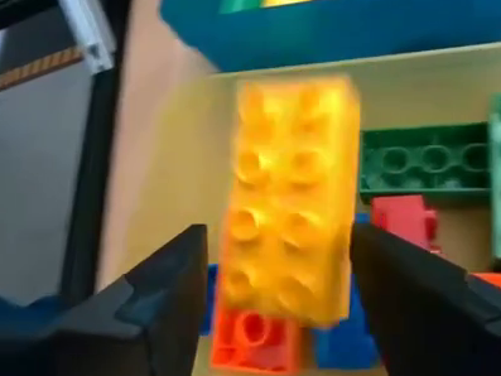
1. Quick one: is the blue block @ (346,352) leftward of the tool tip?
No.
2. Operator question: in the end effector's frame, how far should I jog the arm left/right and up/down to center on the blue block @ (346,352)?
1.1 inches to the right, 2.1 inches down.
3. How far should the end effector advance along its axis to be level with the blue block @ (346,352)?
0.7 inches.
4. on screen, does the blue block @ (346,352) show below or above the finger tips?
Below.
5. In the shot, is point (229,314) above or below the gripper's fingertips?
Below.
